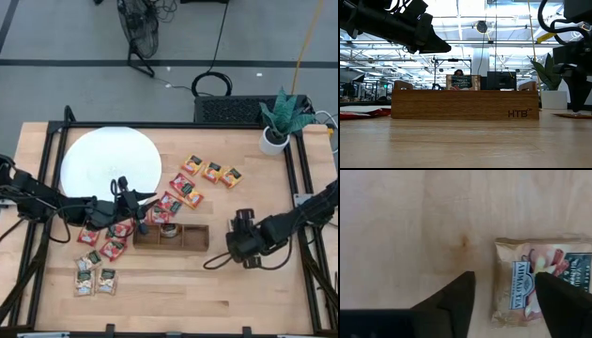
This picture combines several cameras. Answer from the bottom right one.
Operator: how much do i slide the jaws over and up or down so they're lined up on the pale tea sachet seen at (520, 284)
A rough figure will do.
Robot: right 0.01 metres / down 0.00 metres
